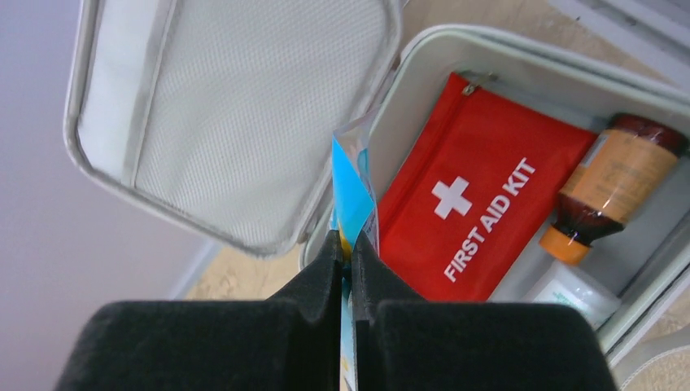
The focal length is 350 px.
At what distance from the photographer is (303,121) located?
28.3 cm

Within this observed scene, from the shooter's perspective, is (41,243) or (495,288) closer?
(495,288)

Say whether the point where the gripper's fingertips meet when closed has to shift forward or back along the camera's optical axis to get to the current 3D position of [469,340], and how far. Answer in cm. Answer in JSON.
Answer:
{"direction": "back", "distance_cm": 11.7}

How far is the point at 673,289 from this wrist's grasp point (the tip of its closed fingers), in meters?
0.16

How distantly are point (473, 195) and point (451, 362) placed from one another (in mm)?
274

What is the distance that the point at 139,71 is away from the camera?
263mm

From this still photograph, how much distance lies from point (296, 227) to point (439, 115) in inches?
6.47

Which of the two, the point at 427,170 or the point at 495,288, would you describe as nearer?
the point at 495,288

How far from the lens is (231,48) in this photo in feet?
0.85

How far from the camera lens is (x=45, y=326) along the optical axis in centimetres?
53.1

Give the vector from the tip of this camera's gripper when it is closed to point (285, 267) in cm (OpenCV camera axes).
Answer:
(-8.6, 7.2, 31.5)

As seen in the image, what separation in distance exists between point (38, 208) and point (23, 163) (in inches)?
2.65

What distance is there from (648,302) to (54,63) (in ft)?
1.42

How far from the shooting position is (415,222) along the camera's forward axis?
32.1cm

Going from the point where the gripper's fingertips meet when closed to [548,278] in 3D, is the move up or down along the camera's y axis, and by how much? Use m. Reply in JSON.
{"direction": "down", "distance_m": 0.037}

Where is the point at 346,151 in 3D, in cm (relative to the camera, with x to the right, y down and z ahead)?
(-0.2, -1.8, 13.1)

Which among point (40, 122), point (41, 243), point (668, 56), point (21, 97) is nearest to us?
point (668, 56)

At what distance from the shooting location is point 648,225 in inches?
9.23

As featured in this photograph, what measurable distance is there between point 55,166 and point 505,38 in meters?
0.42

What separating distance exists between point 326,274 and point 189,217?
260 mm

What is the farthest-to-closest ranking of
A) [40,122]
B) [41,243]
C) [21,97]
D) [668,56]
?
[41,243] → [40,122] → [21,97] → [668,56]

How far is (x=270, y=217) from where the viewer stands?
0.31 meters

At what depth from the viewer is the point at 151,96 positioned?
273 millimetres

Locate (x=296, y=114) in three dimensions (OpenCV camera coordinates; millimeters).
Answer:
(-44, -69, 281)

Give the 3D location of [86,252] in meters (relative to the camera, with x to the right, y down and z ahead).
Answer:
(-0.345, 0.066, 0.455)

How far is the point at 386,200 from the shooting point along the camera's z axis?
0.35 metres

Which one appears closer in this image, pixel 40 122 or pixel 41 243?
pixel 40 122
